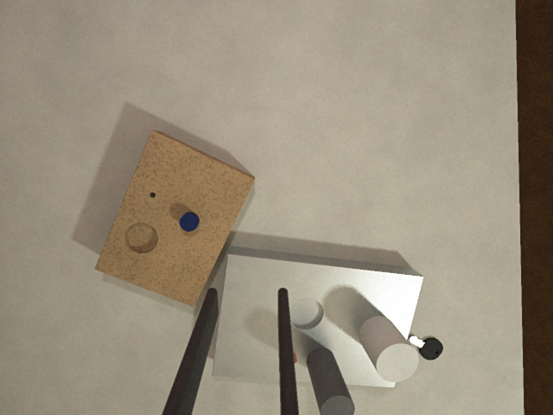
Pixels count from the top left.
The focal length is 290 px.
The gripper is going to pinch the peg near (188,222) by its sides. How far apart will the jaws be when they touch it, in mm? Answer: 15
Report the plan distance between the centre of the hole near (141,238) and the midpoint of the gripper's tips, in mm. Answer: 92
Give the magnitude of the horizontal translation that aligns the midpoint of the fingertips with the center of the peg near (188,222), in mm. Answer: 49
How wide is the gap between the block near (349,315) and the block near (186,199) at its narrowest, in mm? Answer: 7
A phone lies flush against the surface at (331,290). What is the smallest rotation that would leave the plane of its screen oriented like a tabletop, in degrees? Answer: 0
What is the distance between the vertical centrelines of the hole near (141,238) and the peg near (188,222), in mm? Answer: 45
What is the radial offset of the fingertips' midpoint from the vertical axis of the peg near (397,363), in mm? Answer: 172
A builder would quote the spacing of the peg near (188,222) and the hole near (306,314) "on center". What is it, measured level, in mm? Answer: 141
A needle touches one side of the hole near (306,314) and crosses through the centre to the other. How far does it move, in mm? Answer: 33
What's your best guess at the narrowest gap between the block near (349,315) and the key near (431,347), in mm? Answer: 17
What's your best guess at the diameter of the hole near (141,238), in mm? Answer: 28
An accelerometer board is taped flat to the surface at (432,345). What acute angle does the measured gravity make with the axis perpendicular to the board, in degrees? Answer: 0
